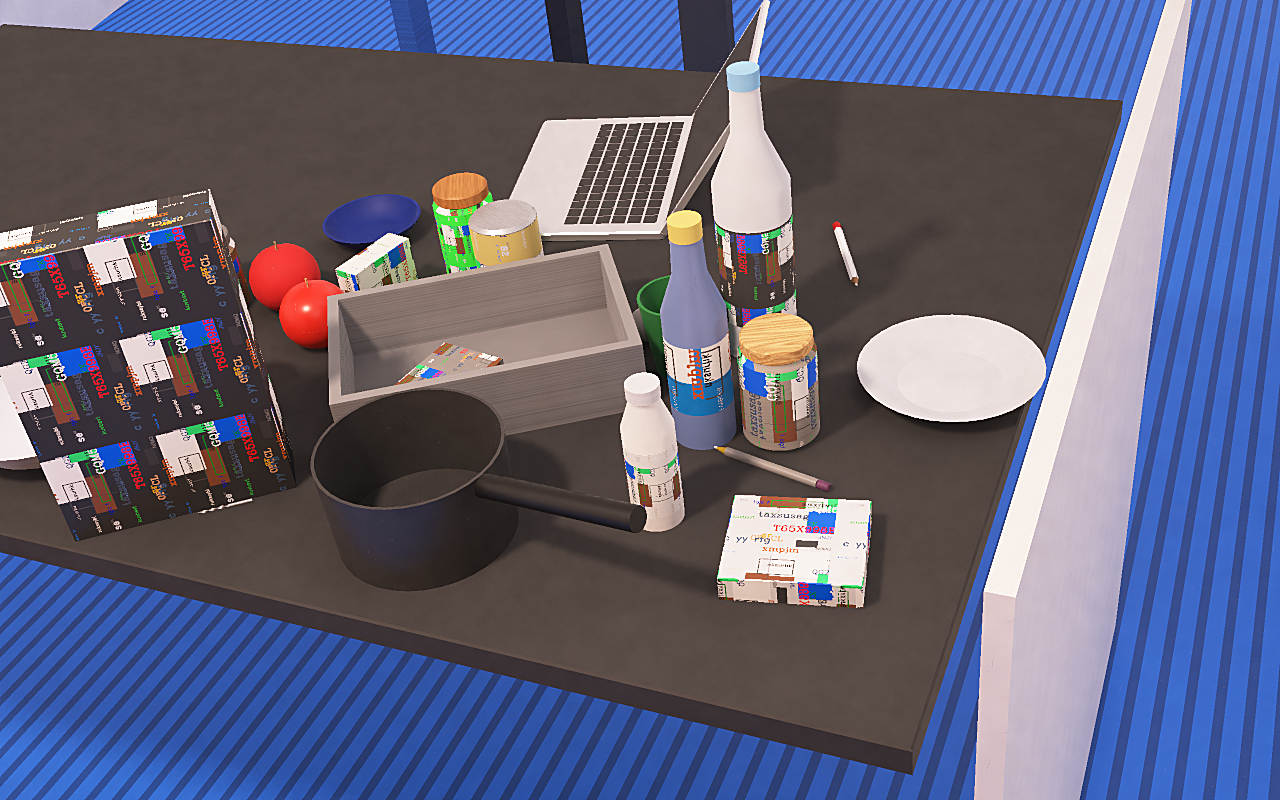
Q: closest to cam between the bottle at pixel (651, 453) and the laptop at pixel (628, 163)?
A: The bottle, it seems.
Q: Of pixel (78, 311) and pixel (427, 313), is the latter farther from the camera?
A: Yep.
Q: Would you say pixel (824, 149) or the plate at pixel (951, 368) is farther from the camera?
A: Pixel (824, 149) lies farther out.
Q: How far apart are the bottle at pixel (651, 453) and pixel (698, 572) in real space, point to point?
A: Somewhere around 0.11 m.
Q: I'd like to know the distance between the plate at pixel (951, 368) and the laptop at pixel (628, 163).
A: Looks like 0.58 m.
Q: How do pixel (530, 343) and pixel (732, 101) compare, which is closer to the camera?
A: Pixel (732, 101), by the look of it.
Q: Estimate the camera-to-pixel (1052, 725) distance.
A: About 1.38 m from the camera.
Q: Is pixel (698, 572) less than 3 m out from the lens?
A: Yep.
